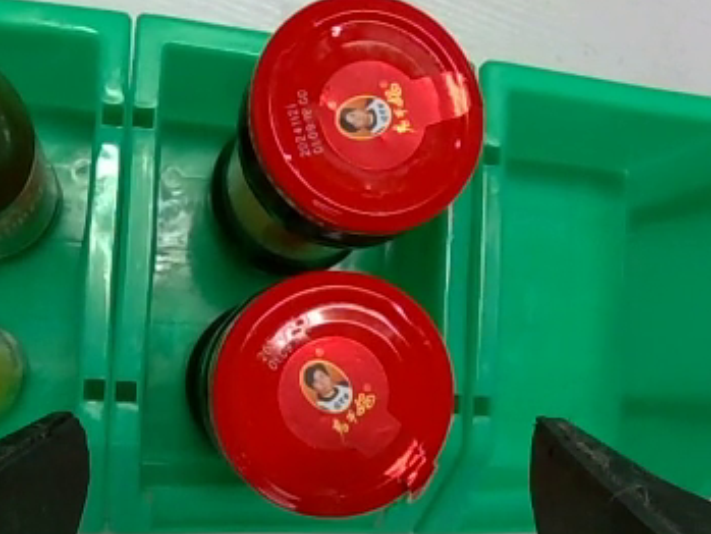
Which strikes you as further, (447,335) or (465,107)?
(447,335)

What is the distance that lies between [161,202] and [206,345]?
0.223ft

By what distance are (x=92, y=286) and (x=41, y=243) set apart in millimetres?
83

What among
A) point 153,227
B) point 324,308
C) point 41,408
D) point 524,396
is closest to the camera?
point 324,308

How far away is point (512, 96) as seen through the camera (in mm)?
298

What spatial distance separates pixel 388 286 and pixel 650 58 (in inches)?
10.21

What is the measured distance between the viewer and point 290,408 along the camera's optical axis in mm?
204

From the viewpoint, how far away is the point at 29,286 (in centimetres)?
31.9

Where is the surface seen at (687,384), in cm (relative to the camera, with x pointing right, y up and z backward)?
(13.9, -4.9, -33.4)

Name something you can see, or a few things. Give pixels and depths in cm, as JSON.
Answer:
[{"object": "green tray", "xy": [614, 255], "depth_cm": 38.7}]

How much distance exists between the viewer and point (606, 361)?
0.38 meters

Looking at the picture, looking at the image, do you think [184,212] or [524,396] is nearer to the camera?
[184,212]

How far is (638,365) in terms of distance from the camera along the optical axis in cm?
36.6

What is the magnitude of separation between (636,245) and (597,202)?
2.7 cm

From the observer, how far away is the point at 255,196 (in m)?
0.24

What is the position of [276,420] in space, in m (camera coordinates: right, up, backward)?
(-0.020, -0.040, -0.203)

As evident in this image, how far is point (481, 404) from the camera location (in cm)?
28.1

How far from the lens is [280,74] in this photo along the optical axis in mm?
215
